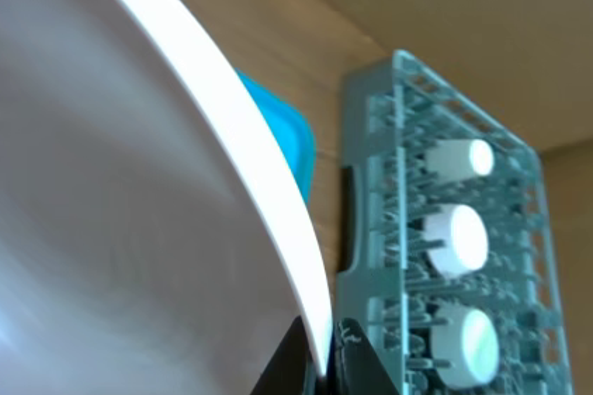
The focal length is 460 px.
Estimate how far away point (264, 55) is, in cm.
60.8
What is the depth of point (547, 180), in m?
1.109
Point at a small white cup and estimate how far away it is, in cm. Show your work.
Position in the image: (463, 340)
Opposite edges: (458, 307), (471, 387)
Span in the image = √((471 − 458)² + (387 − 307)²) = 81 px
Physical span ≈ 10.4 cm
Depth = focal length × physical span / span in the image = 460 × 10.4 / 81 = 59.1 cm
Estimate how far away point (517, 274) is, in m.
0.879
